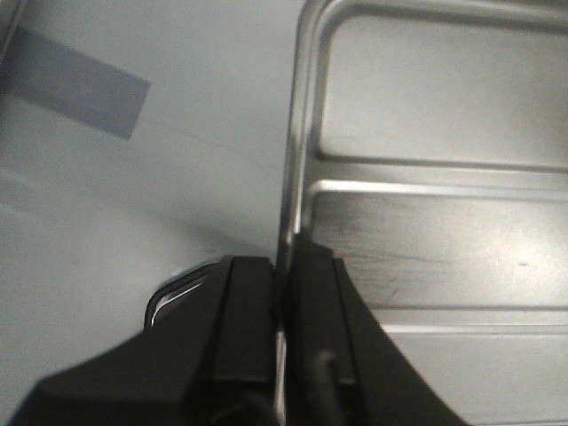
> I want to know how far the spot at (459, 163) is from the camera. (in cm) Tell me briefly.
Looks like 14.1 centimeters.
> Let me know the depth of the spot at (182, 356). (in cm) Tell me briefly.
Roughly 6.8 centimeters from the viewpoint.
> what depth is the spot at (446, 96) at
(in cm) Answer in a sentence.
It's about 13.2 centimeters away.
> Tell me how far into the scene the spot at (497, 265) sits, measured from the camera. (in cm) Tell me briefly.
Close to 14.4 centimeters.
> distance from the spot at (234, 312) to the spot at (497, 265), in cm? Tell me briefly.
Best guess: 9.8 centimeters.
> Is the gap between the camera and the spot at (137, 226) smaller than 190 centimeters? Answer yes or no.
yes
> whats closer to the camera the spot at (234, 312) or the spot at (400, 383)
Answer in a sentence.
The spot at (400, 383) is nearer.
